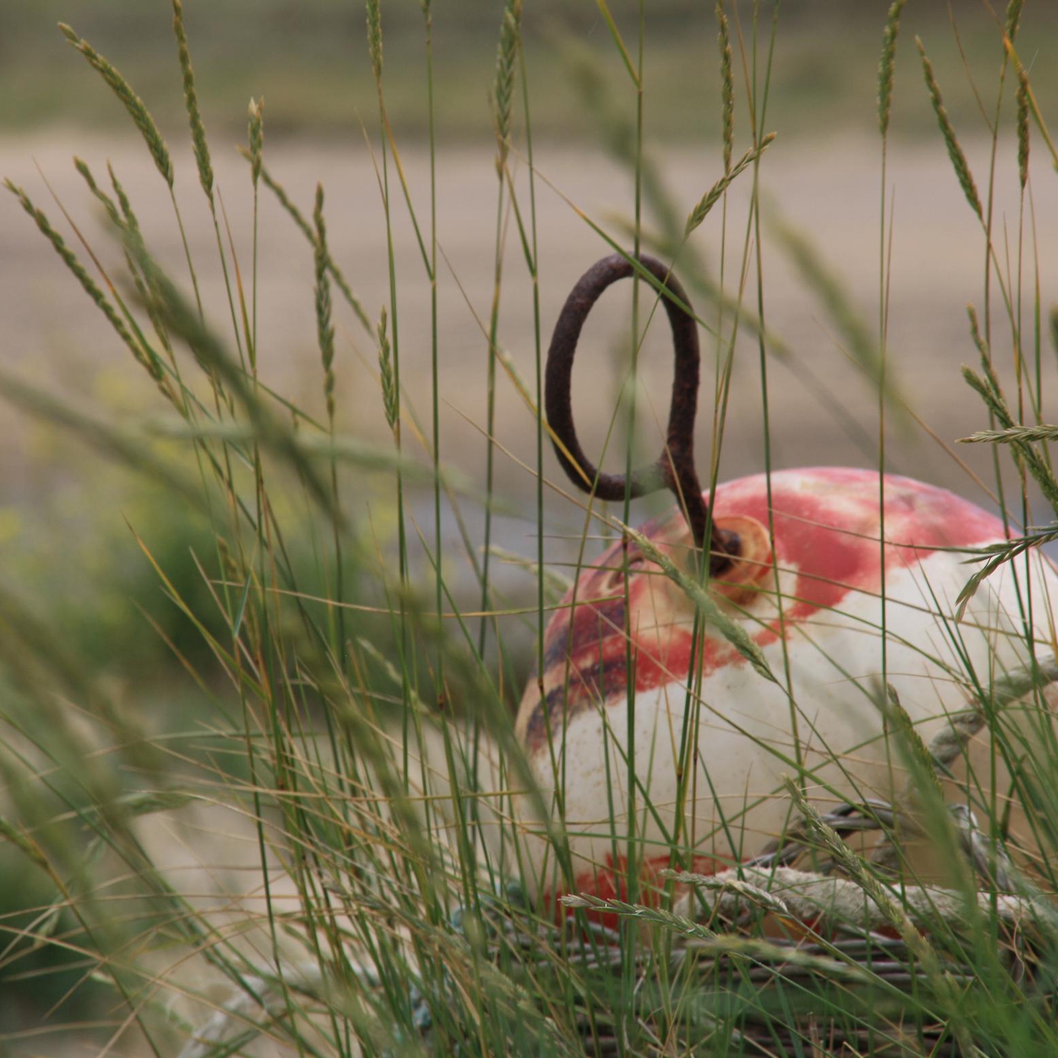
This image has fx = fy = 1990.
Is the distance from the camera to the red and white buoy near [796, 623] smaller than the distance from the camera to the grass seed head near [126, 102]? No
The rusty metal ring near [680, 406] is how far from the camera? 102.0 centimetres
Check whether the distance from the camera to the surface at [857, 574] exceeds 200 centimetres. No
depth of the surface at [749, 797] 98.7 centimetres
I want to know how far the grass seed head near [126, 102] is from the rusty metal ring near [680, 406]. 33.1 centimetres
